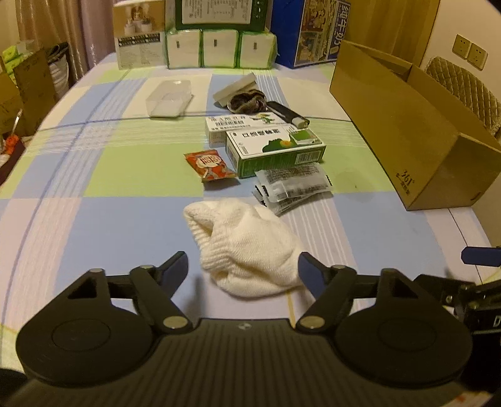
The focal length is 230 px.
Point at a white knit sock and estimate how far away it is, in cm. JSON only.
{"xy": [249, 252], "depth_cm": 15.5}
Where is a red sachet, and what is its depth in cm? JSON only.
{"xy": [207, 163], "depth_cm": 25.6}
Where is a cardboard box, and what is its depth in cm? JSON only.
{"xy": [437, 154], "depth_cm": 19.6}
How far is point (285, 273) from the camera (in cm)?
16.5
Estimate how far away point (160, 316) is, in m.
0.062
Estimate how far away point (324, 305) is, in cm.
6.8
